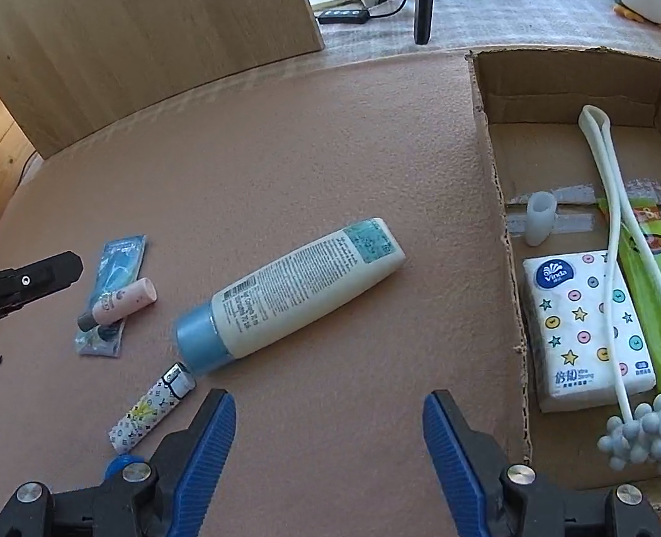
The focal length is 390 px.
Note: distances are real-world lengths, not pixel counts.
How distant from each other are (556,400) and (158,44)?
52.2 centimetres

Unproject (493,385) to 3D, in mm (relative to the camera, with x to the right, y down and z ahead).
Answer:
(83, 59, 179)

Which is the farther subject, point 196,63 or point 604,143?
point 196,63

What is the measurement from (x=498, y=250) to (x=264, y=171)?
192 mm

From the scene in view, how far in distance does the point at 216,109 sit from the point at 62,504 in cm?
40.8

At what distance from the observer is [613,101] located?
20.9cm

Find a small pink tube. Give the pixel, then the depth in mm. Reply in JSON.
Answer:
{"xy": [117, 304], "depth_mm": 263}

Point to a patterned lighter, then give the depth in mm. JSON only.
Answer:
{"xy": [150, 411], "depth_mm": 223}

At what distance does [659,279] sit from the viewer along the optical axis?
146 millimetres

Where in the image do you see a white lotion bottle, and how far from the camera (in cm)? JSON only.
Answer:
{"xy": [290, 294], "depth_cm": 21.3}

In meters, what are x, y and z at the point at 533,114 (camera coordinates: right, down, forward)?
(0.146, -0.114, 0.238)

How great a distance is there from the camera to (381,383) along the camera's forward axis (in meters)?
0.20

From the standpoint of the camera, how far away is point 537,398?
16.3 centimetres

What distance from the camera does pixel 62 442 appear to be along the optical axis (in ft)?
0.81

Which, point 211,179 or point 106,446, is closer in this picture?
point 106,446

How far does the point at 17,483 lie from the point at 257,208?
356 millimetres

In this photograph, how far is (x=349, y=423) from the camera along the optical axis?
0.634 feet

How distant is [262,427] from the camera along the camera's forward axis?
0.21m

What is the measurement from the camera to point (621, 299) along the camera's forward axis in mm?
144

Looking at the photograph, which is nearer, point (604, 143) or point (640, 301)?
point (640, 301)

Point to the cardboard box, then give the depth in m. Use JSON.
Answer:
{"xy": [498, 211], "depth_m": 0.159}
